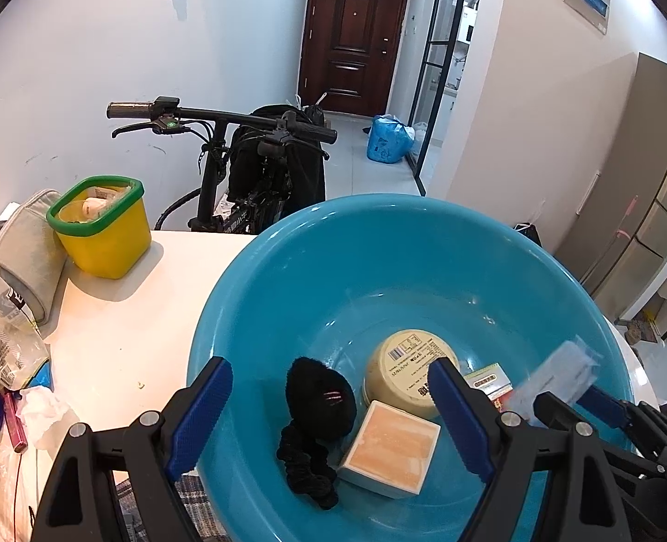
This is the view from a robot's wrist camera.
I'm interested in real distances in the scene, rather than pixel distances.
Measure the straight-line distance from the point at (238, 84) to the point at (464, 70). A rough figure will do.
1.31 m.
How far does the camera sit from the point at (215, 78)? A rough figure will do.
1.12 m.
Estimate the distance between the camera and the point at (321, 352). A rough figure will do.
0.23 m.
